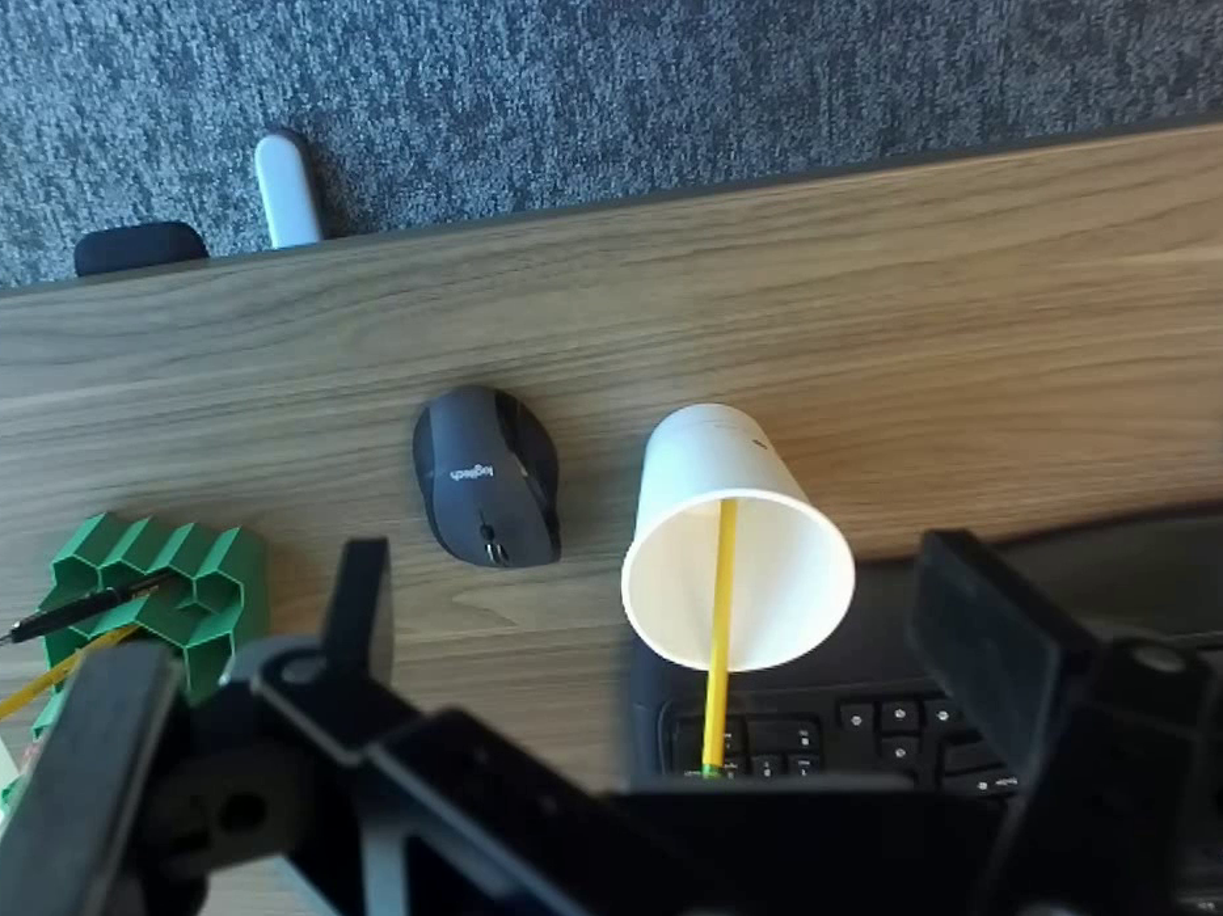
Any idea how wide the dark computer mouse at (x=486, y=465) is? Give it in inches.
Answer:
Side to side, the width of the dark computer mouse at (x=486, y=465) is about 2.7 in.
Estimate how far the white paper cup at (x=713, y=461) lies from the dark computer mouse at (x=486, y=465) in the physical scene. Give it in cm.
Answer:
Measured point to point, the dark computer mouse at (x=486, y=465) and the white paper cup at (x=713, y=461) are 10.7 cm apart.
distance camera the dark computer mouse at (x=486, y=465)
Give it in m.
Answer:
From the lens, the dark computer mouse at (x=486, y=465) is about 0.452 m away.
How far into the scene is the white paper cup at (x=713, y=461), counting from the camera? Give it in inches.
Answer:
The z-distance from the camera to the white paper cup at (x=713, y=461) is 15.9 in.
